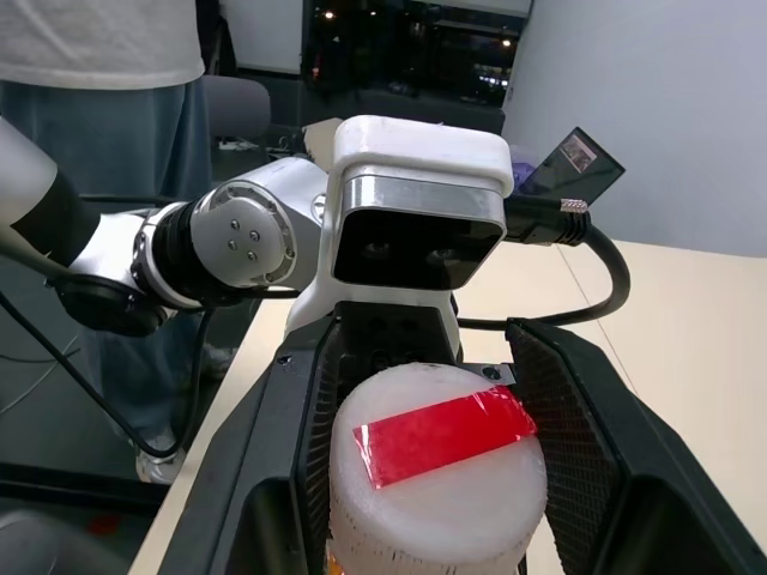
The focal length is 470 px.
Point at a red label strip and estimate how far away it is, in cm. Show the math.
Position in the image: (403, 446)
Endpoints: (363, 459), (520, 406)
Apparent size = sqrt((520 - 363)^2 + (459 - 406)^2) = 166 px
Actual size ≈ 2.9 cm
Depth = focal length * actual size / apparent size = 470 * 2.9 / 166 = 8.2 cm
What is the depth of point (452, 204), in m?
0.11
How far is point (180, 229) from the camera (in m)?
0.26
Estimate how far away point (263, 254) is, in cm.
23.6
